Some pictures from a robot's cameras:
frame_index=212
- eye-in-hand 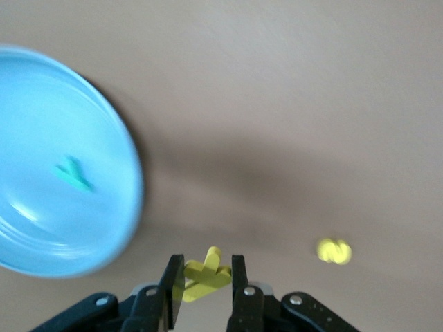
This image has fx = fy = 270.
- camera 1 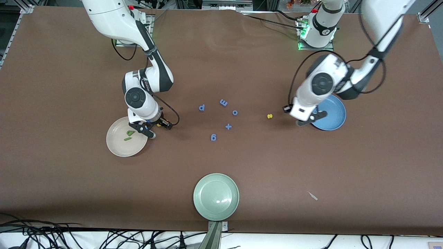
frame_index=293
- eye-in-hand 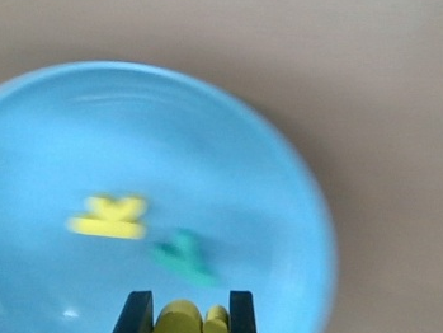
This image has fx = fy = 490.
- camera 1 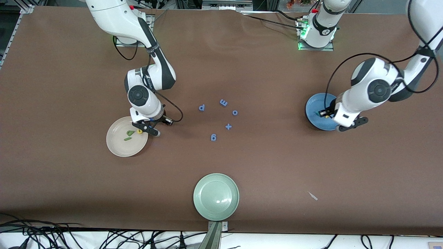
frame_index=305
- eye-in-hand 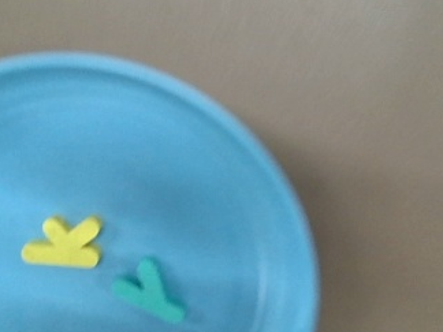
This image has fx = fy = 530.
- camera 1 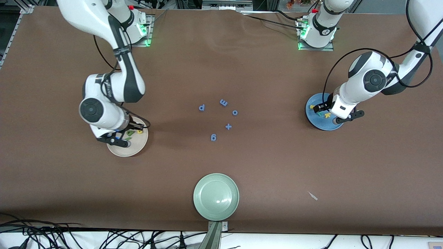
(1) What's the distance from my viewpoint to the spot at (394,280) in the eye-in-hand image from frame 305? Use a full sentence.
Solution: From the lens, the spot at (394,280) in the eye-in-hand image from frame 305 is about 24.2 cm away.
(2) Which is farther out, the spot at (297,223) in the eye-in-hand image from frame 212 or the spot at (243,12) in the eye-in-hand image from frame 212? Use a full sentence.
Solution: Depth comparison of the spot at (297,223) in the eye-in-hand image from frame 212 and the spot at (243,12) in the eye-in-hand image from frame 212: the farther is the spot at (297,223) in the eye-in-hand image from frame 212.
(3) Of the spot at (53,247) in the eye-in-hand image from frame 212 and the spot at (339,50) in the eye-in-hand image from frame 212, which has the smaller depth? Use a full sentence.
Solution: Of the spot at (53,247) in the eye-in-hand image from frame 212 and the spot at (339,50) in the eye-in-hand image from frame 212, the shallower in depth is the spot at (339,50) in the eye-in-hand image from frame 212.
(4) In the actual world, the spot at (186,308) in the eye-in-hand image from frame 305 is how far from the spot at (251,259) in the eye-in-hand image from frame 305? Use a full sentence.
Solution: The distance separating the spot at (186,308) in the eye-in-hand image from frame 305 and the spot at (251,259) in the eye-in-hand image from frame 305 is roughly 3.8 cm.
